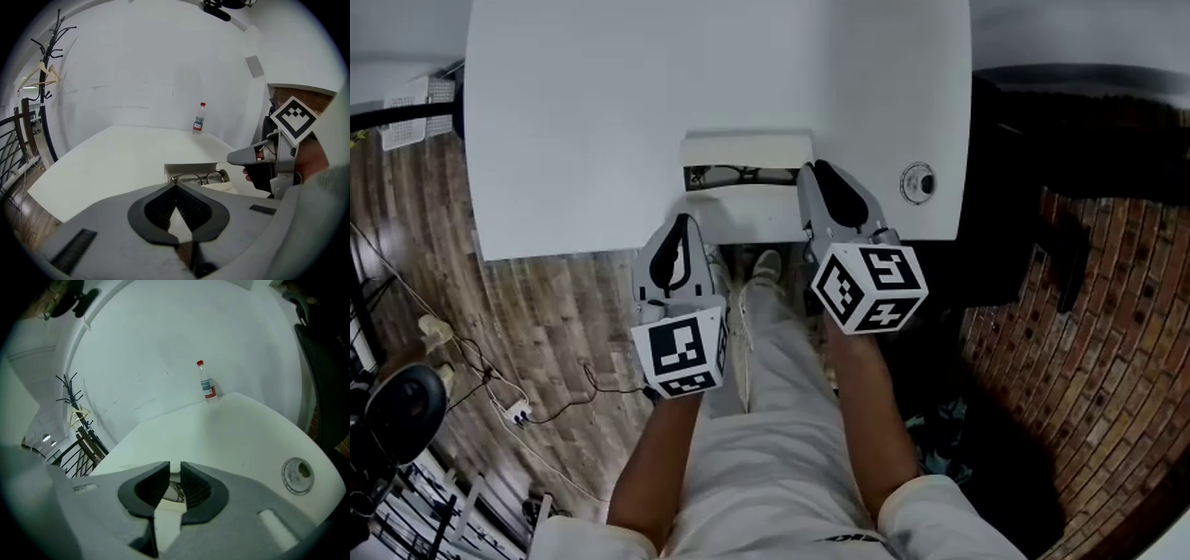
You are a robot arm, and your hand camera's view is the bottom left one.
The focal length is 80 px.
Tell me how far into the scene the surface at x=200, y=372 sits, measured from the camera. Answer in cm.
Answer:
38.7 cm
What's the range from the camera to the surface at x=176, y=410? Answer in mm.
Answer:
612 mm
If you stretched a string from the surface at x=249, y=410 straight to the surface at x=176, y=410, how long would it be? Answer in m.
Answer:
0.455 m
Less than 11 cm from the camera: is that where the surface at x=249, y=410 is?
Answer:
no
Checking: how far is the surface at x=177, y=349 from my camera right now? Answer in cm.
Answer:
42.6 cm
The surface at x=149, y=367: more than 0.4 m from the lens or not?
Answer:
yes
